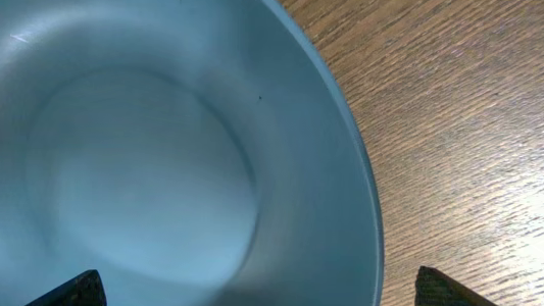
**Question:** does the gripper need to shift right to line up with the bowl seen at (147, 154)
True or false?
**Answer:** false

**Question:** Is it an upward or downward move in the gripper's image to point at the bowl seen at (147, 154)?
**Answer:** up

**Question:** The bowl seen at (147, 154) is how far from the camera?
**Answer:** 146 mm

